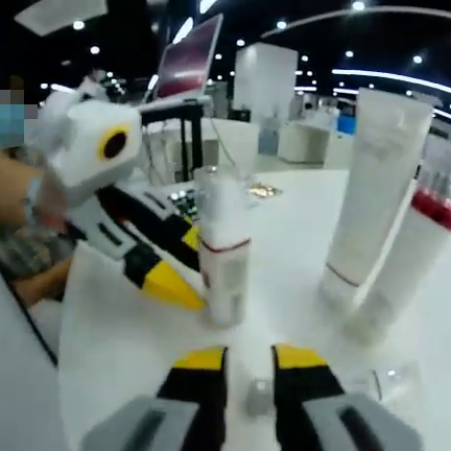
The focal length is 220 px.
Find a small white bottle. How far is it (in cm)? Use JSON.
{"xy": [221, 200], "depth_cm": 10.6}
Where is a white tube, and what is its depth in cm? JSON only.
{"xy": [393, 122], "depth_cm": 10.4}
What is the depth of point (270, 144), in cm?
368.2
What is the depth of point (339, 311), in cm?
19.0
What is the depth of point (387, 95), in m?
0.099
